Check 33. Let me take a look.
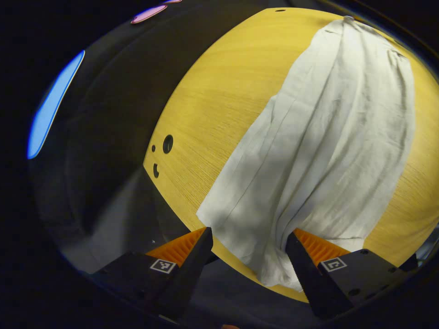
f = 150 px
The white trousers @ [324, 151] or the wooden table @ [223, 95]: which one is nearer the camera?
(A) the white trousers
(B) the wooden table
(A) the white trousers

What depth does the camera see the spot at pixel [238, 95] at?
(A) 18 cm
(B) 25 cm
(B) 25 cm

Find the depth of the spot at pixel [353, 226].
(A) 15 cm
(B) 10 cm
(B) 10 cm

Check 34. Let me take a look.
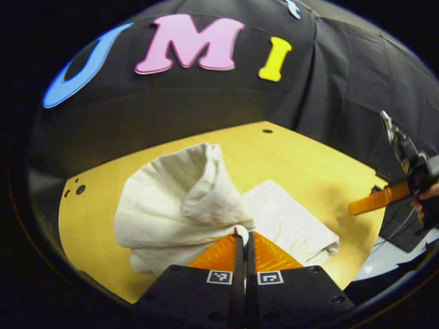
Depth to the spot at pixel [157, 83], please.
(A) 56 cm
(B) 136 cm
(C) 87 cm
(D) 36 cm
(D) 36 cm

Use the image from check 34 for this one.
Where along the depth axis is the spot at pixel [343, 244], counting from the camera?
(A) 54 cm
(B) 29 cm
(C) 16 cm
(C) 16 cm

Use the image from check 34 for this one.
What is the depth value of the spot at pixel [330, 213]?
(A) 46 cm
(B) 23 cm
(B) 23 cm

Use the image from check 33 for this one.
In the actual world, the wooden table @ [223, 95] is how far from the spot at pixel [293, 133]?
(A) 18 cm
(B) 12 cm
(A) 18 cm

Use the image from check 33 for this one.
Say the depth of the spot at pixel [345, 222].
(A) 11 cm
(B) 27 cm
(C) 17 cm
(A) 11 cm

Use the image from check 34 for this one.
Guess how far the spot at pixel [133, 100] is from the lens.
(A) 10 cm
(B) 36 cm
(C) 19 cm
(B) 36 cm

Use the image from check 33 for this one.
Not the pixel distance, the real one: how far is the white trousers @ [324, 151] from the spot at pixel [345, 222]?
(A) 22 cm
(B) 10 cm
(B) 10 cm

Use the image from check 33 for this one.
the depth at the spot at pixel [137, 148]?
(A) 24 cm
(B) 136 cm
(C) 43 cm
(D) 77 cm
(C) 43 cm

